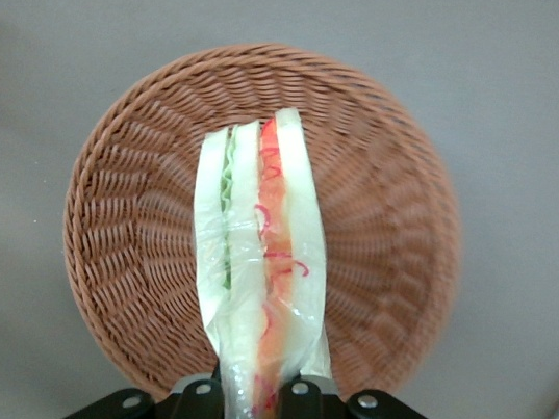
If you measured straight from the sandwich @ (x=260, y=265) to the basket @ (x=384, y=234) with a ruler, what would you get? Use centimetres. They're about 20.3cm apart.
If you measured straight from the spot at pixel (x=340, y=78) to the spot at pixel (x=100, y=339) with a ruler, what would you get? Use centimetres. They're about 26.9cm apart.
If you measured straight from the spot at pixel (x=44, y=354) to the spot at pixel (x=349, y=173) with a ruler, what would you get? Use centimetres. They're about 33.5cm apart.
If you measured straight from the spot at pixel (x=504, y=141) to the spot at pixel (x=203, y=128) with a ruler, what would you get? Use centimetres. They're about 24.0cm apart.
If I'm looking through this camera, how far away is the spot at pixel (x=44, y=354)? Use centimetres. About 38.9cm.
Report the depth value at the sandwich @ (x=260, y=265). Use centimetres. Somewhere near 14.0cm.
